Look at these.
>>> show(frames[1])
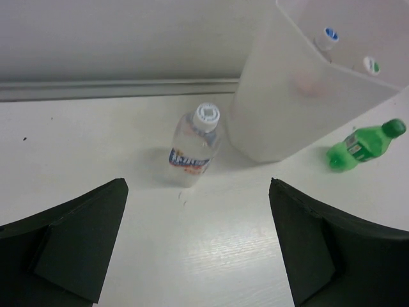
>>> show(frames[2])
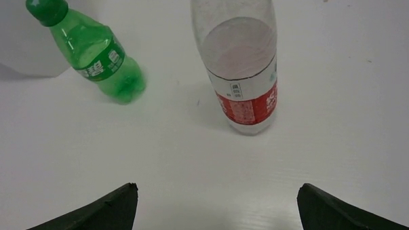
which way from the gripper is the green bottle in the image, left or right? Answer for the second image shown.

left

